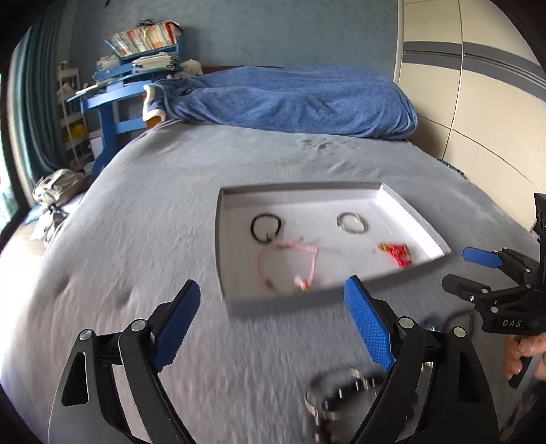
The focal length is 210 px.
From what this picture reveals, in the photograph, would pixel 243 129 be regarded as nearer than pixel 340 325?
No

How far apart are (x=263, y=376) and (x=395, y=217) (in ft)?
1.033

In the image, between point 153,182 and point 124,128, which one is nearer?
point 153,182

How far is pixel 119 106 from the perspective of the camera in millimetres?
1247

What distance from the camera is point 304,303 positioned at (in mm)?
176

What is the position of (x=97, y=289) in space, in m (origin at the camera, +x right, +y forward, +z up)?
(-0.202, 0.170, -0.073)

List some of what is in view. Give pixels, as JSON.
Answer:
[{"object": "metal chain", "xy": [336, 393]}]

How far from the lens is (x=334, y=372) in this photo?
137 millimetres

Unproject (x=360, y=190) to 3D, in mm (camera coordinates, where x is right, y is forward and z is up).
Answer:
(154, 347, 63)

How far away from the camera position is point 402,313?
0.591 ft

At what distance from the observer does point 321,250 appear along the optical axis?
25.3 cm

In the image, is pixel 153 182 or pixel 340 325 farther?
pixel 153 182

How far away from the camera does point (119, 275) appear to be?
0.194 metres

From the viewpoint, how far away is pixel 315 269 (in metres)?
0.228

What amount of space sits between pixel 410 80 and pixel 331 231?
201.4 centimetres

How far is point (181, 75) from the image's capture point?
3.760 feet

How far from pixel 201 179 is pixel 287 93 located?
2.371 ft

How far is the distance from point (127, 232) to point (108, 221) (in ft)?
0.178
